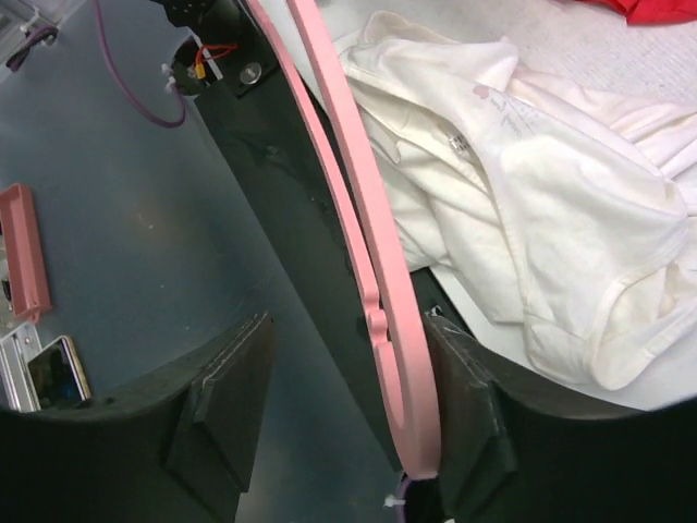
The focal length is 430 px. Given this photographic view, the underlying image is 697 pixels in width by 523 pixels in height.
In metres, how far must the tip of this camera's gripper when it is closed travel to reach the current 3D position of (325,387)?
0.321

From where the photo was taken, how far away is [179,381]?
0.270 feet

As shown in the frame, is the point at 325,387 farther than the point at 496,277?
Yes

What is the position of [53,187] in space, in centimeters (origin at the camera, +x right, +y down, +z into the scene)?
(-44.0, -10.8, 63.8)

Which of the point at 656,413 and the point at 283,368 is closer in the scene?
the point at 656,413

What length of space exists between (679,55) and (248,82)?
453 millimetres

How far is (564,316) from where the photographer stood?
0.351 metres

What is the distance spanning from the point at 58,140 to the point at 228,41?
0.327m

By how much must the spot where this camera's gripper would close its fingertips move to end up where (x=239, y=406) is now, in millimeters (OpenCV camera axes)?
(-23, 16, -47)

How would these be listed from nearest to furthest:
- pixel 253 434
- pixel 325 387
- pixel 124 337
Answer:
pixel 253 434 → pixel 325 387 → pixel 124 337

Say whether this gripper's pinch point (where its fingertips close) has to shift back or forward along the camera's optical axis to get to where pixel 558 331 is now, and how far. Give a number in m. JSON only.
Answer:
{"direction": "forward", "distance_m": 0.205}

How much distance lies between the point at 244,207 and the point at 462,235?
265 mm

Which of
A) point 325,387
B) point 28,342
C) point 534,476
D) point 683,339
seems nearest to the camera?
point 534,476

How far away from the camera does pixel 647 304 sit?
1.151 feet

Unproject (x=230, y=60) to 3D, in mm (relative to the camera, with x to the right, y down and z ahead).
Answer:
(-151, -259, 553)

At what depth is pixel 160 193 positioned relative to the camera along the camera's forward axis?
0.566m

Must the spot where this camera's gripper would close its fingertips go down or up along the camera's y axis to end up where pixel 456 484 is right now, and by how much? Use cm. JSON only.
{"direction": "down", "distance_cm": 3.3}

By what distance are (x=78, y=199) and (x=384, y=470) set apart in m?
0.553

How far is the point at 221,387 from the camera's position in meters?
0.089

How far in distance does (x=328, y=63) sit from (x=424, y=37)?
409 mm

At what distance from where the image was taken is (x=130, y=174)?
58.9 centimetres

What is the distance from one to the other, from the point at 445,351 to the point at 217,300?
440 millimetres

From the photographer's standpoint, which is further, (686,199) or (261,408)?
(686,199)

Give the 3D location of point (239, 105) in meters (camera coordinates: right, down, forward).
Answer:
(-0.137, -0.197, 0.544)

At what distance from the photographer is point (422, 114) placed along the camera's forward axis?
0.376m

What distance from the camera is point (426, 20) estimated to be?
477mm

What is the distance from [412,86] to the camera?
0.365m
